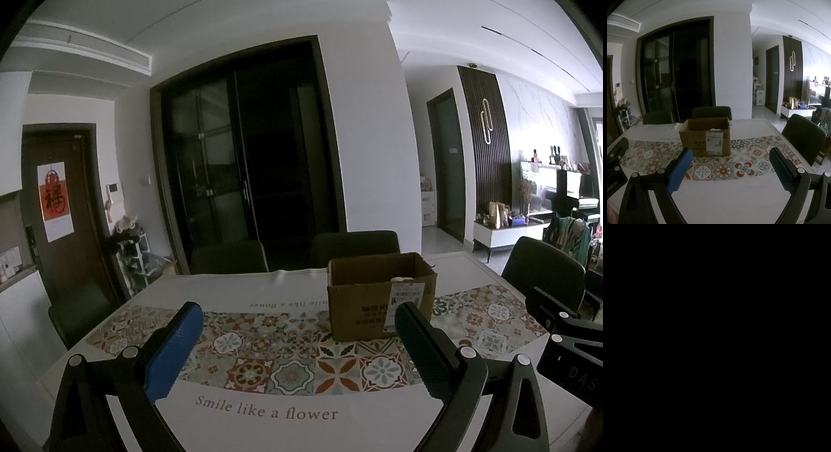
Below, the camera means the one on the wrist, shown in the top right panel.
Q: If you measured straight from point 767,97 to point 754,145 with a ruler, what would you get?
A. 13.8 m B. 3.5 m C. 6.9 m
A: B. 3.5 m
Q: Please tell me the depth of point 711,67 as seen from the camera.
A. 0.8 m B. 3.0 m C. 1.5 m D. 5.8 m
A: C. 1.5 m
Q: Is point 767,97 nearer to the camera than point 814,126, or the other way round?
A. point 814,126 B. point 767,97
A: A. point 814,126
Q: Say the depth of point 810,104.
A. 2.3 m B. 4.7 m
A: A. 2.3 m
